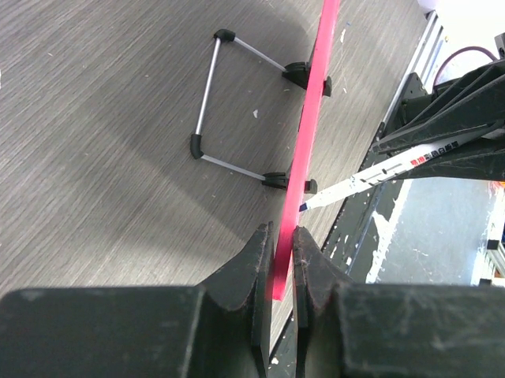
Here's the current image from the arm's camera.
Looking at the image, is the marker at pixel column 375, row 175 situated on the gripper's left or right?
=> Right, no doubt.
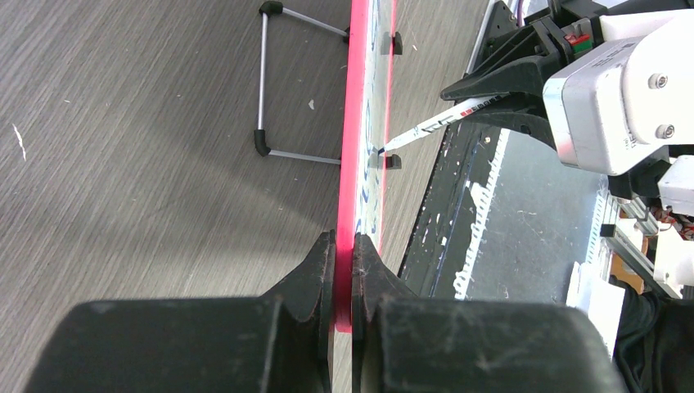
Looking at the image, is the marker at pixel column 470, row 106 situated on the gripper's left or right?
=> Right, no doubt.
